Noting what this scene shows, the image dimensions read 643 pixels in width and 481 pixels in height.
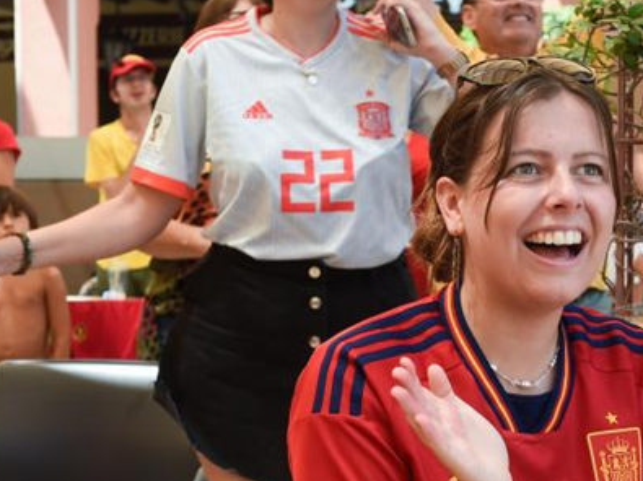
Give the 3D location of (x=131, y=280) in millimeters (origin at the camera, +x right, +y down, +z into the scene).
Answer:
(-746, 157, 6029)

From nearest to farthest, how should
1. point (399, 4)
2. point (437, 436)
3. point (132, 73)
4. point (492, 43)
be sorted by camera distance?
point (437, 436)
point (399, 4)
point (492, 43)
point (132, 73)

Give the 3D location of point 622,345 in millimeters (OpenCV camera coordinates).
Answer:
(375, 131, 1882)

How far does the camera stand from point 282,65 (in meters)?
2.83

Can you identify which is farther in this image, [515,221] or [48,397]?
[48,397]

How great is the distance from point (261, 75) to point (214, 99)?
10 centimetres

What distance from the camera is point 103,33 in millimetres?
15012

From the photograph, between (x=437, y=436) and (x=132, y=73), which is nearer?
(x=437, y=436)

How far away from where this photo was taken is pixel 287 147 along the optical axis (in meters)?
2.76

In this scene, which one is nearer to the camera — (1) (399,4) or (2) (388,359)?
(2) (388,359)

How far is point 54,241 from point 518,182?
128 centimetres

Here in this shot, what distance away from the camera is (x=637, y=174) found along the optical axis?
294 cm

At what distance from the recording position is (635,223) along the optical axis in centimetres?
281

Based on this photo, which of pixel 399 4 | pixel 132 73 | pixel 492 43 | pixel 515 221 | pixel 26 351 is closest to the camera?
pixel 515 221

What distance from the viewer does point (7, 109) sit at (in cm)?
1480

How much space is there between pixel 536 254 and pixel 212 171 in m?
1.19

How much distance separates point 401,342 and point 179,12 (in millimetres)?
13445

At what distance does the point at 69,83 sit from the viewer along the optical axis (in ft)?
37.7

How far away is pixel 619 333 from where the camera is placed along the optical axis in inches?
74.6

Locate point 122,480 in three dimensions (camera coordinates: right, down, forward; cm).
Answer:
(-47, 57, 365)

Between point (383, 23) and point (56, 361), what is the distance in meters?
1.37

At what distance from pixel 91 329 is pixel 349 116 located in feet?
9.75

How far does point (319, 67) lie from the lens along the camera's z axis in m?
2.84
